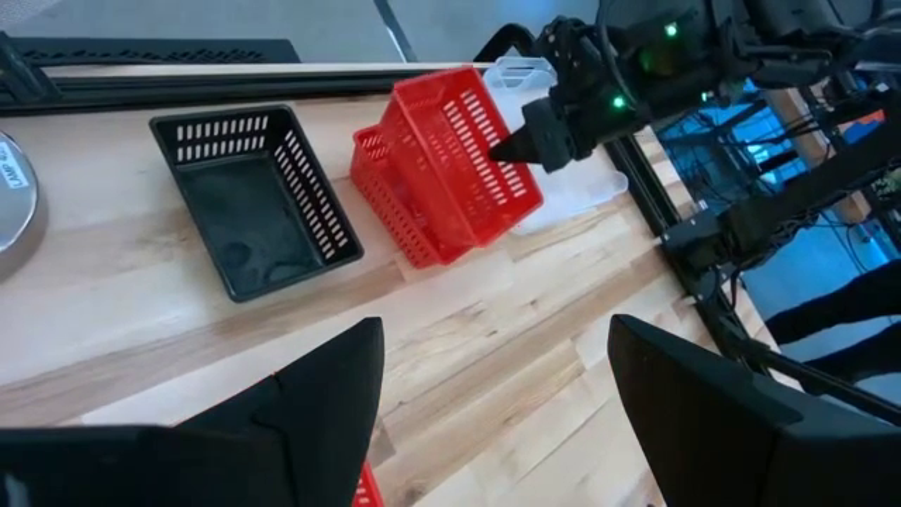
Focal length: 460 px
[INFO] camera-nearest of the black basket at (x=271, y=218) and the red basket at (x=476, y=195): the black basket
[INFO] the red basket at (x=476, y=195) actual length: 7 inches
